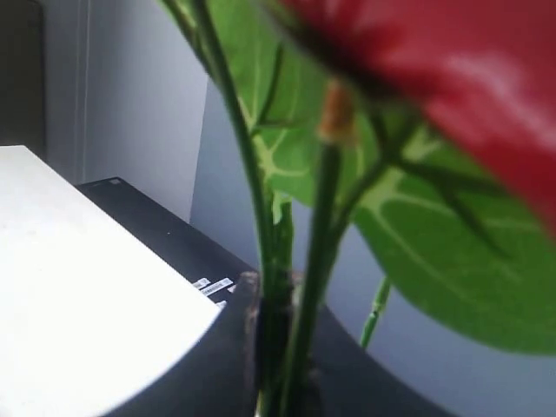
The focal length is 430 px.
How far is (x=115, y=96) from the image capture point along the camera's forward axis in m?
1.168

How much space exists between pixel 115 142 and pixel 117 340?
99.1 centimetres

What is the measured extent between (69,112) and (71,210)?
1.071 metres

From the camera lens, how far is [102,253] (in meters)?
0.402

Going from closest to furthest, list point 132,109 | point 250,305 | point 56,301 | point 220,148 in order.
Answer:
1. point 250,305
2. point 56,301
3. point 220,148
4. point 132,109

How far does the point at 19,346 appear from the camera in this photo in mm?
295

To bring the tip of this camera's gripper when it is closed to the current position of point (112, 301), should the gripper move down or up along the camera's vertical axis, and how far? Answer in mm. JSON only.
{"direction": "down", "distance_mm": 58}

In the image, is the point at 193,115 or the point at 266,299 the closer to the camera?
the point at 266,299

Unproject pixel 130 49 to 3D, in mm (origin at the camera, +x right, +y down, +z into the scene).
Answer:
(-362, -351, 1071)

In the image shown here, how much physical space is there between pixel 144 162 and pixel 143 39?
303 millimetres

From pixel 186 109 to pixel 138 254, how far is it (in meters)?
0.602

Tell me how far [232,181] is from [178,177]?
20.1cm

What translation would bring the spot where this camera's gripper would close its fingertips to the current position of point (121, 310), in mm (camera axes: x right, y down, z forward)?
(-123, 64, 222)

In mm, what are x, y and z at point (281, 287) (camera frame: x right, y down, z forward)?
(1, 24, 103)

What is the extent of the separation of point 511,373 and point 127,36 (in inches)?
41.30

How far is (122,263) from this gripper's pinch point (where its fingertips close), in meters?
0.311

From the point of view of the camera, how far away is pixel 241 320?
8.9cm

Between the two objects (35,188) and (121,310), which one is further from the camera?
(35,188)

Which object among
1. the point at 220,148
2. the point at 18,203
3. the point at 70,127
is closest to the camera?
the point at 18,203

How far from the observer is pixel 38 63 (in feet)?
4.651

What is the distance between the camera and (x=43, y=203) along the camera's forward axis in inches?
17.91

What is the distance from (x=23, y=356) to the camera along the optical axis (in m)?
0.288

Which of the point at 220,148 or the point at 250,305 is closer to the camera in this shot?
the point at 250,305

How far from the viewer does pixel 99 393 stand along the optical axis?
27.6 centimetres

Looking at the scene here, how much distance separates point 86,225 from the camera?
1.430ft

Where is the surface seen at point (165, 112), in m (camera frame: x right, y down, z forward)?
(-0.263, -0.185, 1.017)

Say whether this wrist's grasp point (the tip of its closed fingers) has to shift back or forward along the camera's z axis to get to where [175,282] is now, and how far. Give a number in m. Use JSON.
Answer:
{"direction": "forward", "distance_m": 0.265}
